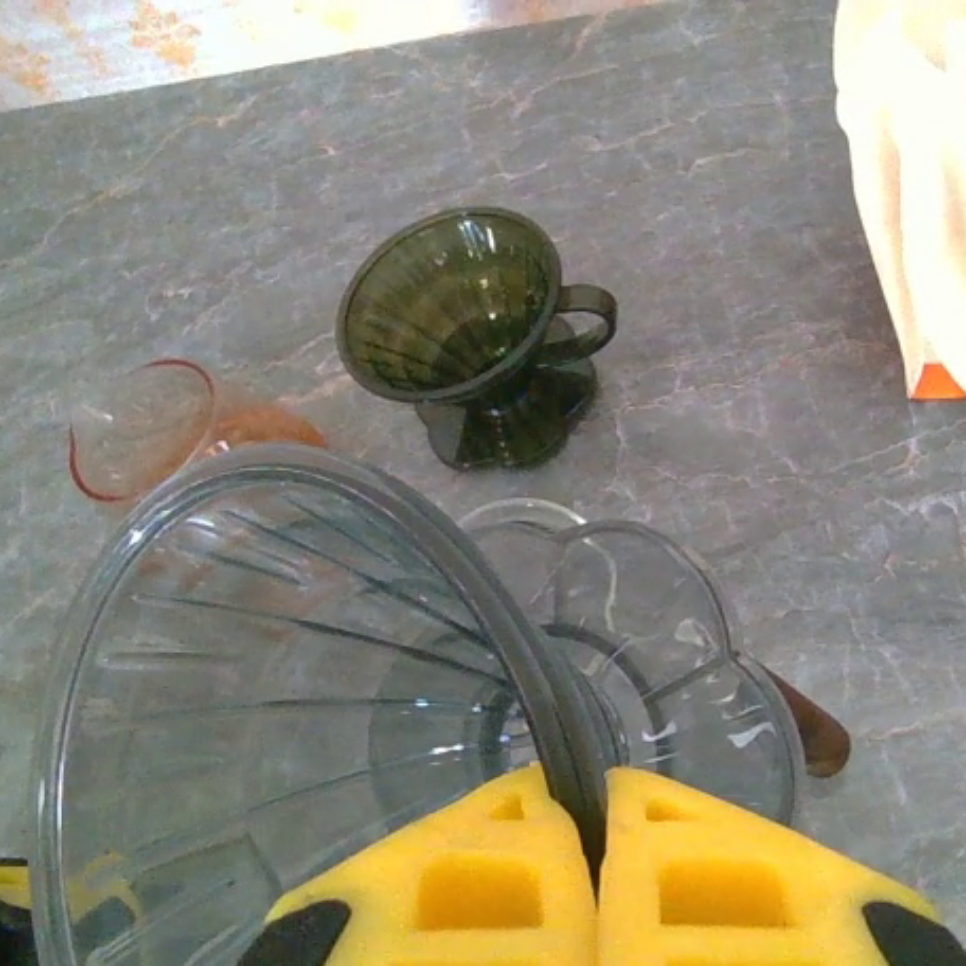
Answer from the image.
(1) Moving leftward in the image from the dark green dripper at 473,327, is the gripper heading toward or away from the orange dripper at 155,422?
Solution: Toward.
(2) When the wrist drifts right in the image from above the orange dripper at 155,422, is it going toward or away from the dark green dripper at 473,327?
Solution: Toward.
